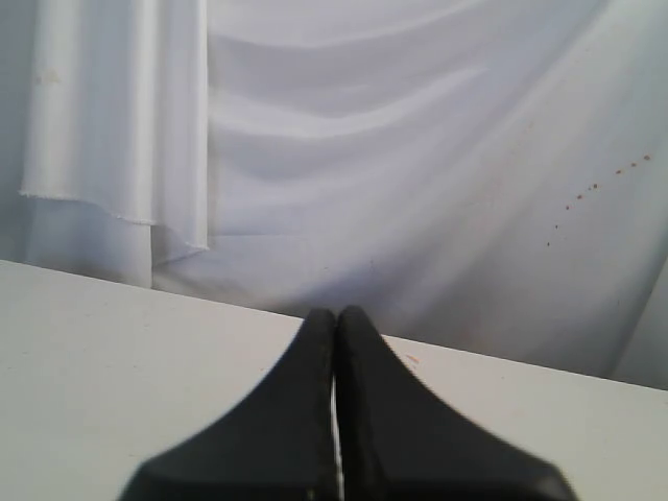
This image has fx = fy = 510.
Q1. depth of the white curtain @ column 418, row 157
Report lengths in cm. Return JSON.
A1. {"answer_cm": 80.9}

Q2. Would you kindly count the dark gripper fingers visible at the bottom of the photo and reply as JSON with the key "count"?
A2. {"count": 2}

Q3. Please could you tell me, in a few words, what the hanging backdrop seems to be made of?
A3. White fabric

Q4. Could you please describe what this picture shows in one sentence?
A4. A dark gripper reaches over a bare, pale flat surface, with white sheets hanging behind it, one of them marked with a few small dark spots.

